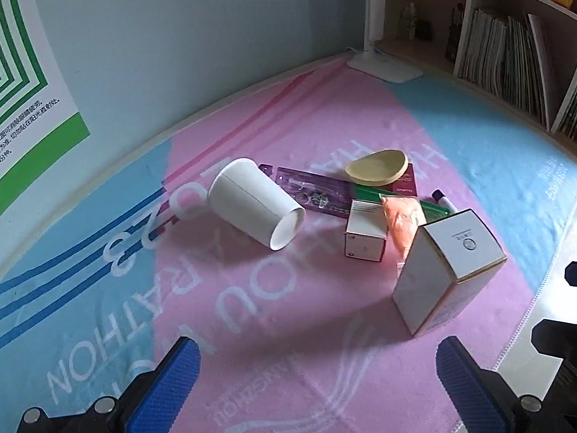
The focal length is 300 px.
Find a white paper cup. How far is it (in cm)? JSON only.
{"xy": [242, 194], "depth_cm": 28.2}
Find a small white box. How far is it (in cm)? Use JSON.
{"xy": [456, 254], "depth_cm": 17.4}
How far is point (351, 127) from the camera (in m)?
0.428
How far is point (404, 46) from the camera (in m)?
0.650
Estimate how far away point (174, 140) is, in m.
0.439
